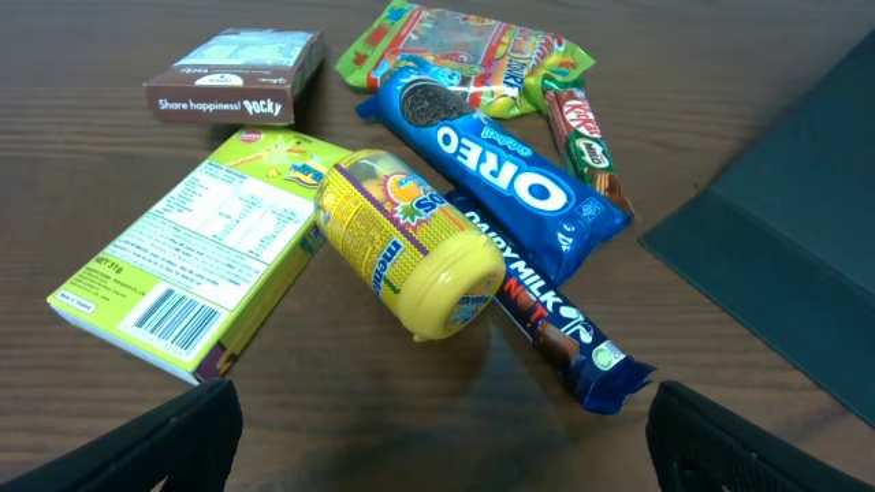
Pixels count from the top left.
### How far forward of the tool tip is the brown snack pack @ (235, 82), along the tool axis?
a: 7 centimeters b: 19 centimeters c: 11 centimeters
b: 19 centimeters

### Up or down in the image to point at the brown snack pack @ (235, 82)?
a: down b: up
b: up

### How far is the brown snack pack @ (235, 82) displaced sideways from the gripper fingers?
a: 11 centimeters to the left b: 11 centimeters to the right
a: 11 centimeters to the left

